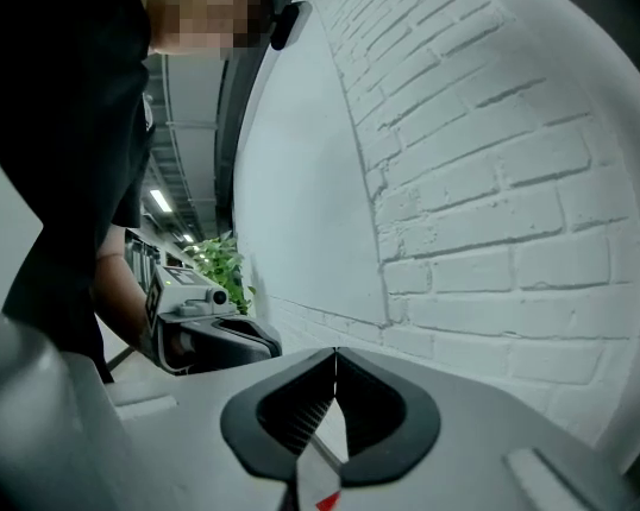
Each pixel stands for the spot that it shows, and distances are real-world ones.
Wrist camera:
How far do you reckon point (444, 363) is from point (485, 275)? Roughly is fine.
17cm
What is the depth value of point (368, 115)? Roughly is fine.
33cm
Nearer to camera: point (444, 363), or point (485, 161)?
point (485, 161)
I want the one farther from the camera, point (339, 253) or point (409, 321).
point (339, 253)
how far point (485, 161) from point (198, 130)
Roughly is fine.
266cm
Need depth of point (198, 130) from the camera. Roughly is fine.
172cm
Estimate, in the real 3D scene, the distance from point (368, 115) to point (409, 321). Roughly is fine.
44cm
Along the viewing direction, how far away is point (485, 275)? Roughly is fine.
18cm
